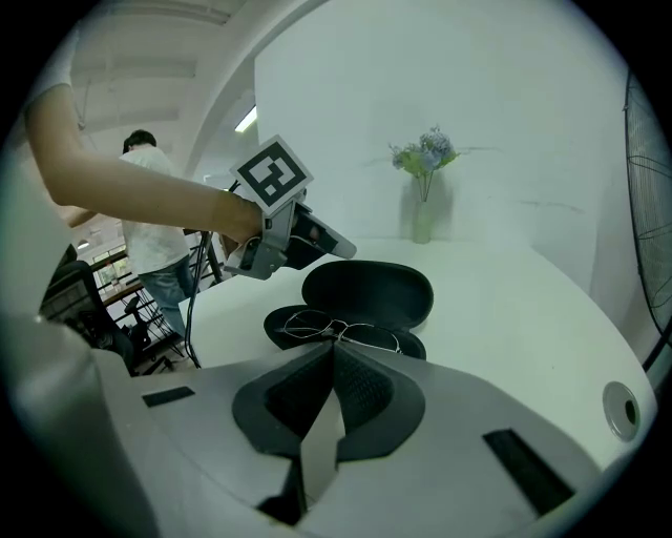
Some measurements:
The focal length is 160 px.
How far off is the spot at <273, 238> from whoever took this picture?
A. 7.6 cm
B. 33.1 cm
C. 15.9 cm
C. 15.9 cm
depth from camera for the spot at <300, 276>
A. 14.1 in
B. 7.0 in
A. 14.1 in
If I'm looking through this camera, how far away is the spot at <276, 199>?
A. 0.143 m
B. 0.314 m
A. 0.143 m
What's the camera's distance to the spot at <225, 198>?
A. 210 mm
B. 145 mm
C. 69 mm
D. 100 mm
B. 145 mm
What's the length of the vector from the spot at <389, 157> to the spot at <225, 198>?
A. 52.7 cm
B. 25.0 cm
A. 52.7 cm
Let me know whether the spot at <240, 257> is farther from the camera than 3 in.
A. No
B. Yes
B. Yes
